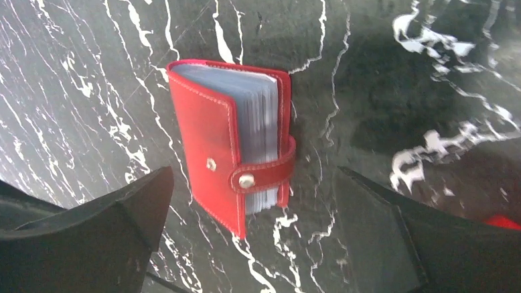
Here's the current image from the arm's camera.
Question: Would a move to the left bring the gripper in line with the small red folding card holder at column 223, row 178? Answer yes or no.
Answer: Yes.

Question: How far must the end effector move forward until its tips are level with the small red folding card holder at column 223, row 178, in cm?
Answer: 1.0 cm.

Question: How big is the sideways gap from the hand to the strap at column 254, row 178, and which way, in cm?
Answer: 0.7 cm right.

